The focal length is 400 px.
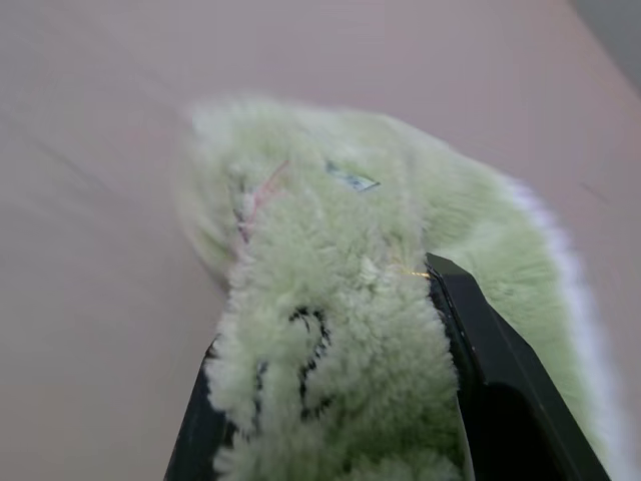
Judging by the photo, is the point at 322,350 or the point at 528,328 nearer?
the point at 322,350

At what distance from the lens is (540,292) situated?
0.330 ft

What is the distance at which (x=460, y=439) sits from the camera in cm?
6.3

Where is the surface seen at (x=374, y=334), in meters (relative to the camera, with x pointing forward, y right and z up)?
(0.065, 0.010, -0.015)

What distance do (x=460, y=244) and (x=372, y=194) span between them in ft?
0.135

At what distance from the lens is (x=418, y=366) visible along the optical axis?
0.064 meters

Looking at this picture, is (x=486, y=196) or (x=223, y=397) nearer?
(x=223, y=397)

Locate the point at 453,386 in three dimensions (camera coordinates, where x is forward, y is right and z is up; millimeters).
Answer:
(63, 22, -24)

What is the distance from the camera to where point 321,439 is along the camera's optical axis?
0.196ft

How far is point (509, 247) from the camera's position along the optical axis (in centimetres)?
10.9

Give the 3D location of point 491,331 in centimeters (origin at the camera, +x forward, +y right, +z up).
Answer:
(6.5, 2.9, -1.5)

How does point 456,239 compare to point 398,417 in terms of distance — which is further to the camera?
point 456,239

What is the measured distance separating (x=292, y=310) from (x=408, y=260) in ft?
0.079

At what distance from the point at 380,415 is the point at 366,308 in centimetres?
1.7

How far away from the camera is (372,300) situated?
0.067 metres

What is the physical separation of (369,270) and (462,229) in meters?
0.055

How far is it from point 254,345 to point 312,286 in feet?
0.043

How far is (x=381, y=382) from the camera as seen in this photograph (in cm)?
6.3

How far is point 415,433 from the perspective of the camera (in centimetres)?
6.3

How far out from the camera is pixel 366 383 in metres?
0.062
